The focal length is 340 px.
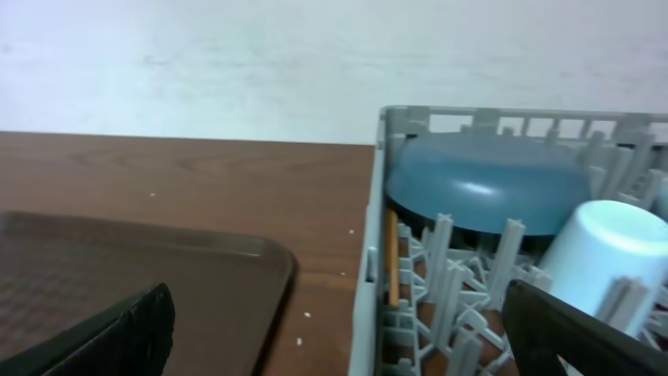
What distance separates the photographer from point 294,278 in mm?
340

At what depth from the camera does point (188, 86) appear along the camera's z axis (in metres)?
0.614

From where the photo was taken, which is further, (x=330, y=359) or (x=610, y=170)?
(x=610, y=170)

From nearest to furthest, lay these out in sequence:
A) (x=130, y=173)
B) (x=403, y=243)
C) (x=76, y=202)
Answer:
(x=403, y=243), (x=76, y=202), (x=130, y=173)

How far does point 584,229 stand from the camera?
0.232m

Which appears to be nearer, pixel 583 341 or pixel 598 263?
pixel 583 341

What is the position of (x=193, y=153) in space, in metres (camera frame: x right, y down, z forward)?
(-0.249, -0.061, 0.599)

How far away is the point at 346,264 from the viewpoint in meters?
0.358

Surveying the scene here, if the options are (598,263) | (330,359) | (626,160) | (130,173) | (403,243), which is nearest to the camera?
(598,263)

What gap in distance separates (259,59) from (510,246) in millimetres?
483

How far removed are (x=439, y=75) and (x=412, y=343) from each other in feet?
1.413

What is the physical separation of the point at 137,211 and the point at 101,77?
0.350 m

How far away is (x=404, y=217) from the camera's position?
40.1cm

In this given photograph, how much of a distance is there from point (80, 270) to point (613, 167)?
623 mm

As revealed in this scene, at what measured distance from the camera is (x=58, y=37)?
0.603m

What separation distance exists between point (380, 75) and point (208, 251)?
0.383 m

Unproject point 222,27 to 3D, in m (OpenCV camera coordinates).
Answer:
(-0.184, -0.265, 0.557)

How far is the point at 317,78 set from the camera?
0.576m

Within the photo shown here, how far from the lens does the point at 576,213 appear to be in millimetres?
246

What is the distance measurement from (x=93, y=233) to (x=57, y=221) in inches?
2.61

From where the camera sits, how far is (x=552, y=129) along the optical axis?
1.526 ft

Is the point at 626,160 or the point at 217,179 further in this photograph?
the point at 217,179

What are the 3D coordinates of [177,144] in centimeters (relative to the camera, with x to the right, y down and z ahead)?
(-29.5, -8.3, 63.8)
